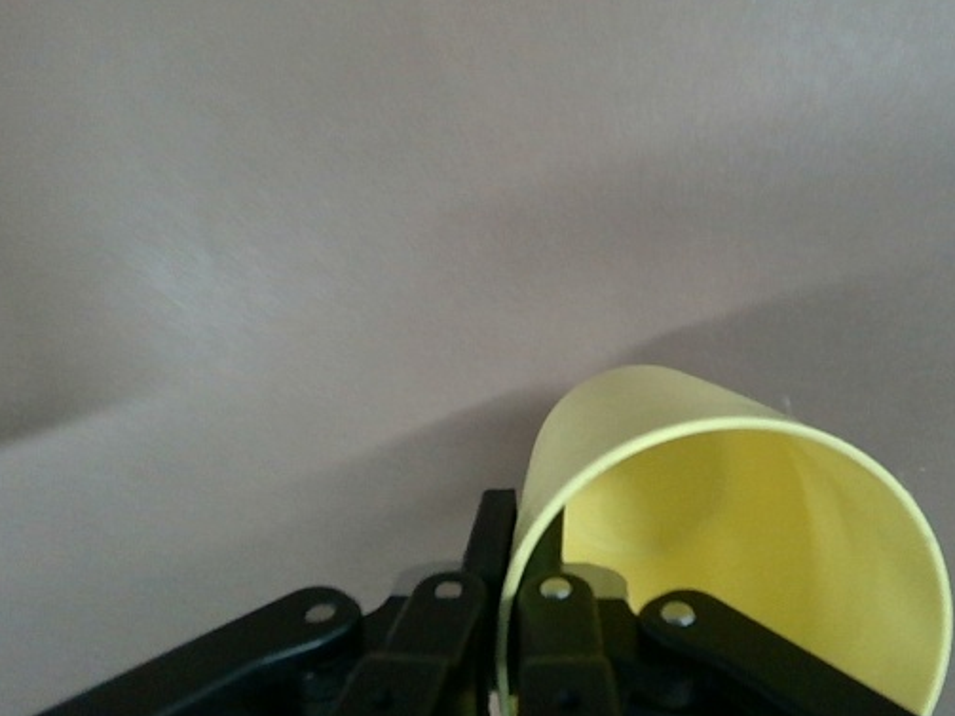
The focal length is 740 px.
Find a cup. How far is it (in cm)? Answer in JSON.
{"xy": [752, 542], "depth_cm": 19.1}
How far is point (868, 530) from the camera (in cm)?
15.1
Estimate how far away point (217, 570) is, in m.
0.222
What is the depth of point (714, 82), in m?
0.231
